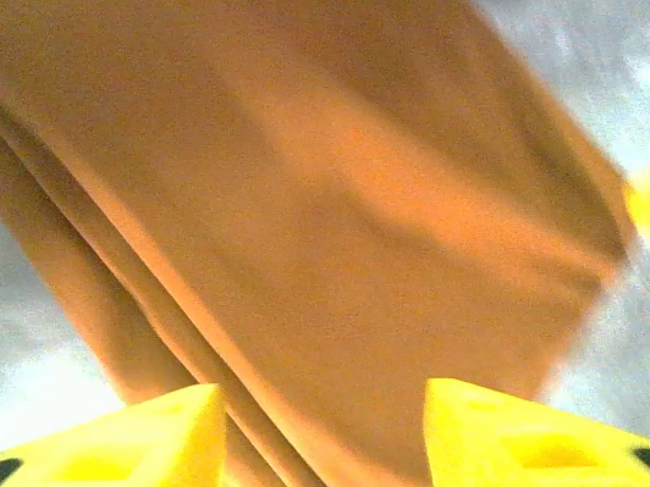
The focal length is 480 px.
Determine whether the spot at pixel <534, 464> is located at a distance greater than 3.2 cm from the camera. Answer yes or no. yes
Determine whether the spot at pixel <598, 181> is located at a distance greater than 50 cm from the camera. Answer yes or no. no
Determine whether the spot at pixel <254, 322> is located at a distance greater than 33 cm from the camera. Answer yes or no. no
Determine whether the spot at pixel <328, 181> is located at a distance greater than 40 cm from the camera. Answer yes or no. no
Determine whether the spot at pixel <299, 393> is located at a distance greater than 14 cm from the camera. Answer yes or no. yes
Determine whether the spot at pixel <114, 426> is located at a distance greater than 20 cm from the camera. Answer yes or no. no
